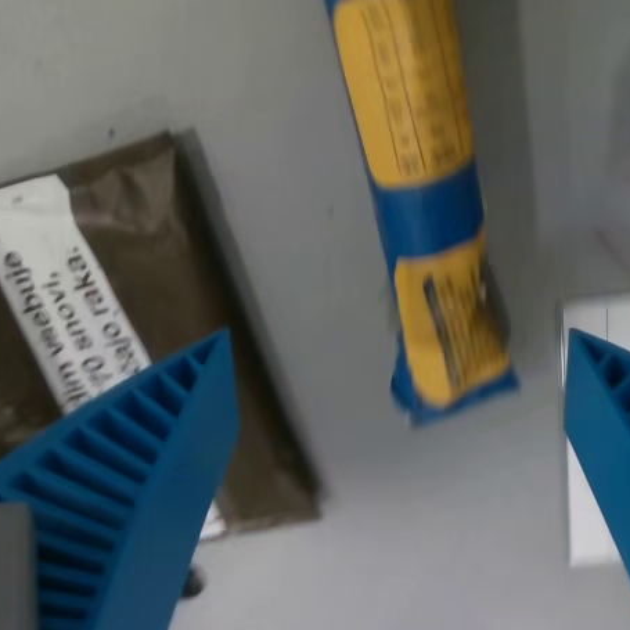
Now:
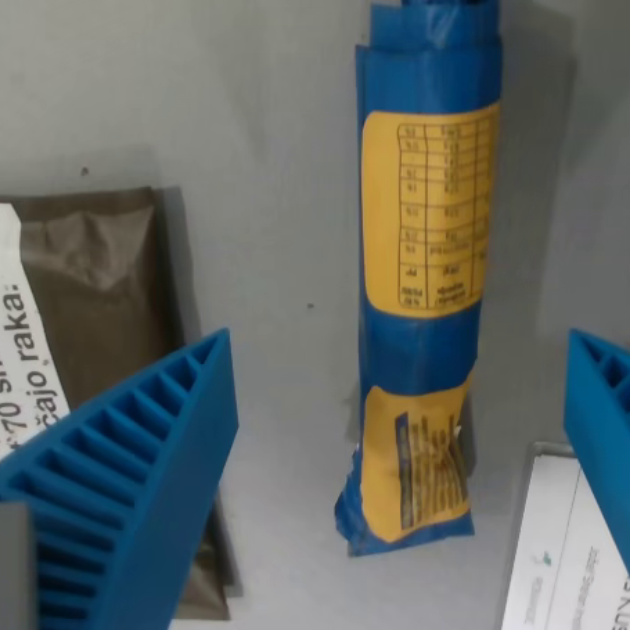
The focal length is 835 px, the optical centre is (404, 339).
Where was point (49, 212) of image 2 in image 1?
[89, 175]
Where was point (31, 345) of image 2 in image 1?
[100, 299]
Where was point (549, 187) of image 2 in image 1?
[516, 46]
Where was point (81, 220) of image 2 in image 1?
[117, 175]
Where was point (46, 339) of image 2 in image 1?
[112, 291]
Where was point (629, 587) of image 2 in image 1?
out of view
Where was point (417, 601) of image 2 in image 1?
[489, 469]
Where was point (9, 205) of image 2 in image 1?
[54, 176]
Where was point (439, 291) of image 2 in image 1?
[431, 150]
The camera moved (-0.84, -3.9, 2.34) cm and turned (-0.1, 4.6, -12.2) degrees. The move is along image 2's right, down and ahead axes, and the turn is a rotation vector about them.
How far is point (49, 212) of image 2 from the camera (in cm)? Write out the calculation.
Same point in image 1: (89, 175)
Lens distortion: small
Without the rotation = (89, 175) rotated by (0.1, -4.6, 12.2) degrees = (54, 96)
Shift in y = 96 − 212 = -116 px
Pixels from centre = 96 − 339 = -243 px
Depth = (focal length × move down − pixels from centre × move ahead) / shift = (835 × (-3.9) − (-243) × 2.34) / (-116) = (-3256.5 − (-568.62)) / (-116) = -2687.88 / (-116) = 23.2 cm
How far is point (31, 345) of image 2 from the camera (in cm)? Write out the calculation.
Same point in image 1: (100, 299)
Lens distortion: small
Without the rotation = (100, 299) rotated by (0.1, -4.6, 12.2) degrees = (38, 224)
Shift in y = 224 − 345 = -121 px
Pixels from centre = 224 − 339 = -115 px
Depth = (focal length × move down − pixels from centre × move ahead) / shift = (835 × (-3.9) − (-115) × 2.34) / (-121) = (-3256.5 − (-269.1)) / (-121) = -2987.4 / (-121) = 24.7 cm
